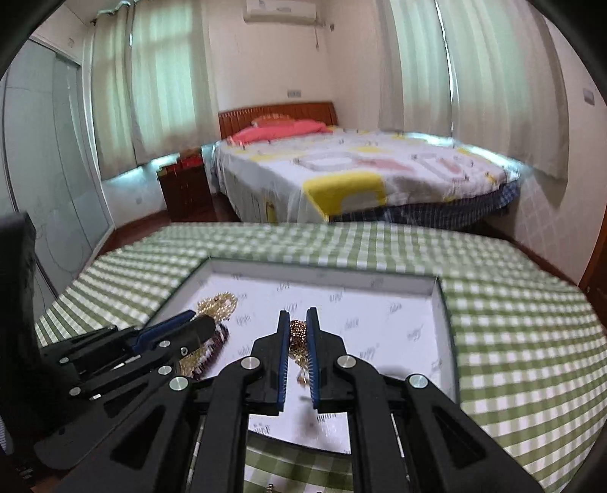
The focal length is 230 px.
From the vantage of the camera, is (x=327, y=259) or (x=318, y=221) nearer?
(x=327, y=259)

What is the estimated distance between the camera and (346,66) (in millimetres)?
1867

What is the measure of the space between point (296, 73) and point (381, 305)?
9.427 ft

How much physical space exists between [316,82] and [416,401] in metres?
3.08

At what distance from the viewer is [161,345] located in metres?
0.11

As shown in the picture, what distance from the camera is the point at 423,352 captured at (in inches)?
7.98

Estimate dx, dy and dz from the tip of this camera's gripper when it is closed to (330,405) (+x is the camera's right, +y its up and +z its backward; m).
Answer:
(0.010, -0.010, 0.065)

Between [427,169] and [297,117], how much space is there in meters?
2.11

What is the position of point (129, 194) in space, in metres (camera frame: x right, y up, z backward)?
(-1.809, 0.714, -1.959)

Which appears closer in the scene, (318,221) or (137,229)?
(318,221)

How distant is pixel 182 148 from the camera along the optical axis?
194.2 cm

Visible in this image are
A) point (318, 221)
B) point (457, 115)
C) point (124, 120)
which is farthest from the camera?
point (124, 120)

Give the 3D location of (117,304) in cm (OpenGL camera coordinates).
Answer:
(-31.8, -7.8, -31.7)

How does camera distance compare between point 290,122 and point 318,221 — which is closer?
point 318,221

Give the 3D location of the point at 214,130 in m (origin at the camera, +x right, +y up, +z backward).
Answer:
(-0.822, 1.307, -1.969)

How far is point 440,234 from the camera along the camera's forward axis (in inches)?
16.71

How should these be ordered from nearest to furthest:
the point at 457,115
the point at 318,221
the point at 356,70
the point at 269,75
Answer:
the point at 318,221, the point at 457,115, the point at 356,70, the point at 269,75

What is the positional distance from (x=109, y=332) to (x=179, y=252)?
344 millimetres

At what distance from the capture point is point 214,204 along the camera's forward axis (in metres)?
2.25

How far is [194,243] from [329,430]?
42.8cm

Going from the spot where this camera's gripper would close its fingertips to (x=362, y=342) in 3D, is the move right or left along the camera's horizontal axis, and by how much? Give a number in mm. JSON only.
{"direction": "right", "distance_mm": 69}

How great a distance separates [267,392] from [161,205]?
2.66 meters

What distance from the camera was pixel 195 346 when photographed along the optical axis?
0.433 ft

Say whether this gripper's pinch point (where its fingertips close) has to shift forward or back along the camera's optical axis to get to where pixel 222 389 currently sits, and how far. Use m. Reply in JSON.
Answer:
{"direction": "back", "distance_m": 0.068}

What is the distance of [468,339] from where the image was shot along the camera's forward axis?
20.2cm

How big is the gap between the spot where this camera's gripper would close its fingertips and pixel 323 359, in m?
0.05

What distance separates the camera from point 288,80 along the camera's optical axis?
6.865 feet
